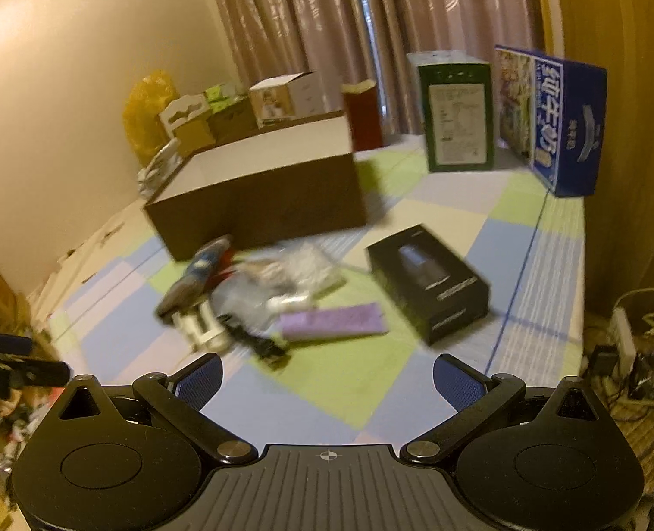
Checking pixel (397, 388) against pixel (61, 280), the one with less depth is pixel (397, 388).
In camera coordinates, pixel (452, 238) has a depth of 42 cm.
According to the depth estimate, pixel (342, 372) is 30 cm from the camera.
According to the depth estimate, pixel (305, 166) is 42 cm from the camera.
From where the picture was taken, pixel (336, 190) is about 44 cm away.
